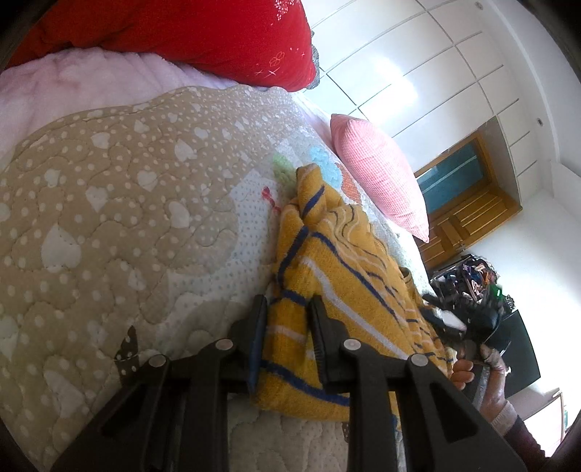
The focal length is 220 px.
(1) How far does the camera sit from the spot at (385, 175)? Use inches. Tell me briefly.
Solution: The spot at (385, 175) is at a depth of 20.0 in.
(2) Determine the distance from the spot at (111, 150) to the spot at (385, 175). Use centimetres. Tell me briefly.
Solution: As the crow flies, the spot at (111, 150) to the spot at (385, 175) is 55.9 cm.
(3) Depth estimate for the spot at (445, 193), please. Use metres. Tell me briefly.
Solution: The spot at (445, 193) appears at a camera distance of 2.774 m.
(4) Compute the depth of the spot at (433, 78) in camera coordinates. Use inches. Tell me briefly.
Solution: The camera sees the spot at (433, 78) at a depth of 51.2 in.
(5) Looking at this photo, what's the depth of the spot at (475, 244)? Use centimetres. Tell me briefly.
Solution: Looking through the camera, the spot at (475, 244) is about 205.4 cm away.
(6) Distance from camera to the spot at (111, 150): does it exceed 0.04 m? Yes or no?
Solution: Yes.
